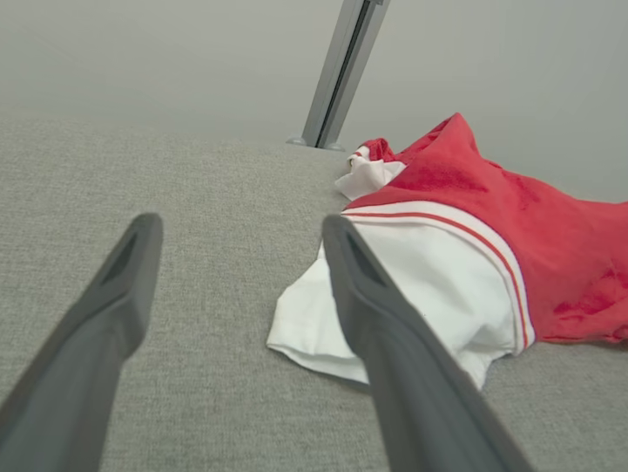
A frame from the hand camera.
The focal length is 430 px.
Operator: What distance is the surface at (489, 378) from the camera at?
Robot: Around 22.9 cm.
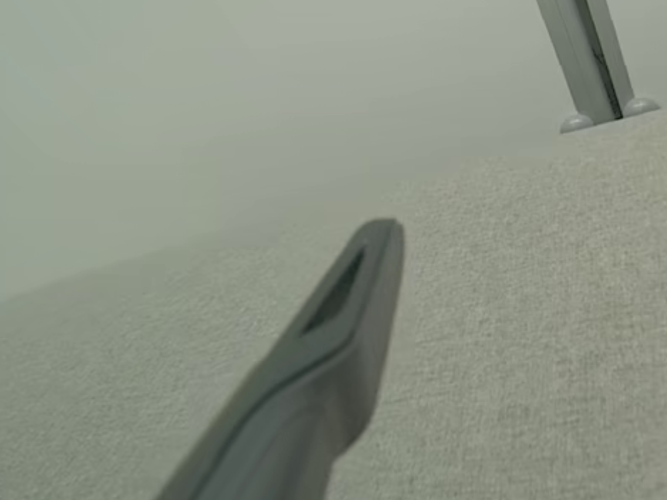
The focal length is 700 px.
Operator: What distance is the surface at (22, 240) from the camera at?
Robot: Around 108.1 cm.
